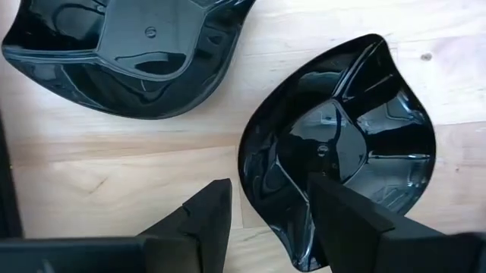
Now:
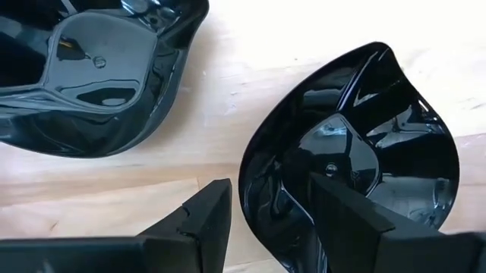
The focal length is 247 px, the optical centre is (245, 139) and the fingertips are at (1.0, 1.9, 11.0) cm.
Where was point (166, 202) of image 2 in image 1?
[205, 166]
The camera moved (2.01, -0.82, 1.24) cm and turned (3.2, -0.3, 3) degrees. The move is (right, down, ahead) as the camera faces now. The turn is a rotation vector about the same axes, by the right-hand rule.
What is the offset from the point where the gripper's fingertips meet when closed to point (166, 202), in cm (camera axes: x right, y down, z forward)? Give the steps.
In image 1: (205, 166)
Lens distortion: small
Corrected for the turn = (205, 166) rotated by (-3.2, 0.3, -3) degrees = (208, 182)
Disparity in x = 208 - 166 = 42 px
Pixels from centre = 208 - 245 = -37 px
Depth = (focal length * move right - pixels from centre * move ahead) / disparity = (247 * 2.01 - (-37) * 1.24) / 42 = (496.47 - (-45.88)) / 42 = 542.35 / 42 = 12.9 cm
Right of the camera = (x - centre x) * depth / focal length = (166 - 245) * 12.9 / 247 = -4.1 cm
Down from the camera = (y - centre y) * depth / focal length = (202 - 139) * 12.9 / 247 = 3.3 cm
From the fingertips = (right, down, depth) - fingertips = (-4.1, 3.3, 12.9) - (1.0, 1.9, 11.0) = (-5.1, 1.4, 1.9) cm
Between the fingers? no
